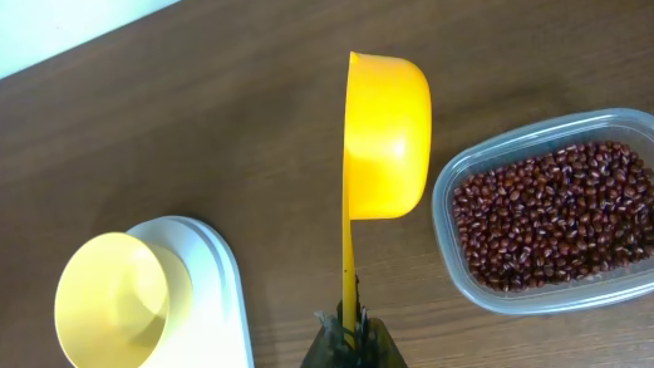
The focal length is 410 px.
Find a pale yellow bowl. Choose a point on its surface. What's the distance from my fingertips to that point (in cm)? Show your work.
Where the fingertips would meet: pixel (359, 338), depth ≈ 9.5 cm
Pale yellow bowl: pixel (122, 300), depth ≈ 38.5 cm
Forward = object depth - fingertip depth = 38.5 - 9.5 = 29.0 cm
Right of the fingertips ≈ -22.7 cm
Down from the fingertips ≈ 7.1 cm
Straight-line distance = √(forward² + right² + down²) = √(29.0² + (-22.7)² + 7.1²) = 37.5 cm
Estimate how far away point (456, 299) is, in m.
0.342
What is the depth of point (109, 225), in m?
0.457
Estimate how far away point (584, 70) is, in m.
0.343
